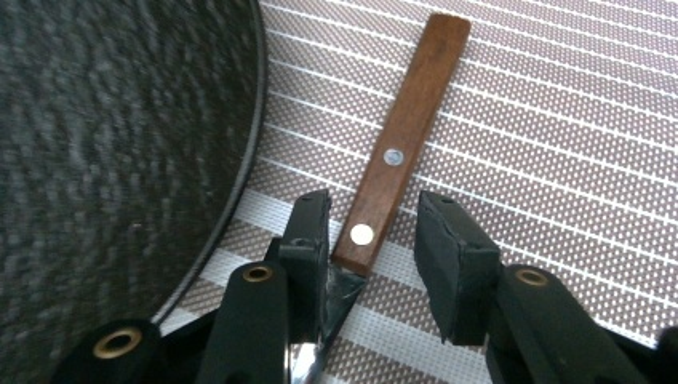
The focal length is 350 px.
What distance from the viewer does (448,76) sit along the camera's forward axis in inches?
4.84

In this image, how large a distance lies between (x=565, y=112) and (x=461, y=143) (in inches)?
1.57

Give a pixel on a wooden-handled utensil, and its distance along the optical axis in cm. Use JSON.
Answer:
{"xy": [400, 144], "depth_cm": 11.7}

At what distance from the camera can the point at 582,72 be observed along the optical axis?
0.130 meters

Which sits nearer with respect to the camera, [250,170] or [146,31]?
[250,170]

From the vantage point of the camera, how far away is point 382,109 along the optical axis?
13.1 centimetres

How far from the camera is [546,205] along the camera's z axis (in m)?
0.118

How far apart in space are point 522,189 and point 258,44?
102 mm

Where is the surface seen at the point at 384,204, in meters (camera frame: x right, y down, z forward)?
(0.014, 0.004, 0.109)

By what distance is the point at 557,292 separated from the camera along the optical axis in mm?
61

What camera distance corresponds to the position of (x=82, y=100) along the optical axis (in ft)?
0.436

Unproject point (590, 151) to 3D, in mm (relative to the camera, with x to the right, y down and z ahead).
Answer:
(89, -14, 121)

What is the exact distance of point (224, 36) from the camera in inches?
4.83

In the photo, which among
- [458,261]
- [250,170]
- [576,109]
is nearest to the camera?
[458,261]

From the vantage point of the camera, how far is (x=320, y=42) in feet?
0.461

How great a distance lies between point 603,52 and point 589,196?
59 millimetres

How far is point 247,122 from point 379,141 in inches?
1.74

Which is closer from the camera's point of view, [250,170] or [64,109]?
[250,170]
